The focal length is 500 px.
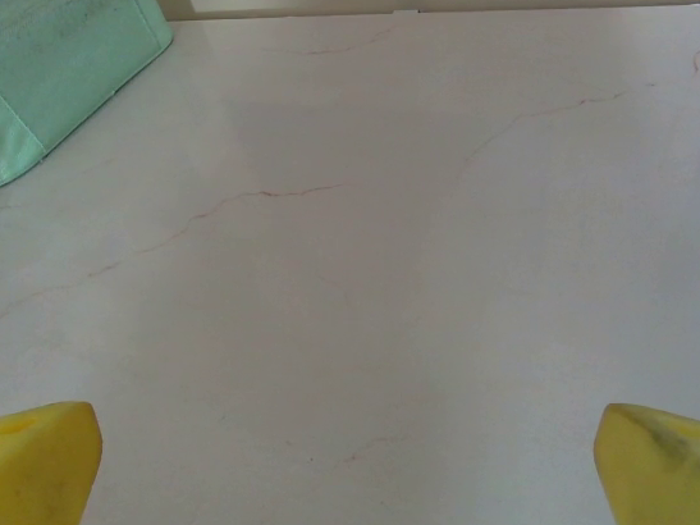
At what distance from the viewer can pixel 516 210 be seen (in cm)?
23.9

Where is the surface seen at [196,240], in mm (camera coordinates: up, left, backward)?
(12, 85, -275)

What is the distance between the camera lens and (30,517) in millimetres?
75

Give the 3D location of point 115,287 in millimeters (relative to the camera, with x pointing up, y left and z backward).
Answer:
(-13, 124, -264)

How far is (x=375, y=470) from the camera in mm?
173

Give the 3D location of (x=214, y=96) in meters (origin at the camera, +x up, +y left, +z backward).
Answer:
(0.130, 0.106, -0.388)

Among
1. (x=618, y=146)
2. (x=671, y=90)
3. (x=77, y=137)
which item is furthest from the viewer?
(x=77, y=137)

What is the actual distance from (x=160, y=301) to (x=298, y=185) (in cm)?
9.9

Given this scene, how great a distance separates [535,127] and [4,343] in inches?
11.99

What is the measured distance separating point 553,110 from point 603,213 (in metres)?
0.09

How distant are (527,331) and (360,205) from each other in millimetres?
109

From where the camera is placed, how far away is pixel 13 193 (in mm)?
355

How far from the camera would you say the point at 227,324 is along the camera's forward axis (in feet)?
0.76

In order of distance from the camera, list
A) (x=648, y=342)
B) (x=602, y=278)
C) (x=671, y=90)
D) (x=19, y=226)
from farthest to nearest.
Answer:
(x=19, y=226)
(x=671, y=90)
(x=602, y=278)
(x=648, y=342)

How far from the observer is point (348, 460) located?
17.7cm

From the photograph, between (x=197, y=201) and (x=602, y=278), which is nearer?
(x=602, y=278)

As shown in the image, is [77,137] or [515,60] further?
[77,137]

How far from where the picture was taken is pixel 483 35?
36.0cm

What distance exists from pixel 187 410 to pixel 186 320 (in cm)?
4.8

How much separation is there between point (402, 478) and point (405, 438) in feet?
0.04

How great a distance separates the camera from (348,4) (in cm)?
46.8

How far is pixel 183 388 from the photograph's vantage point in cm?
21.2

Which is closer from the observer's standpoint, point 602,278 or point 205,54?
point 602,278
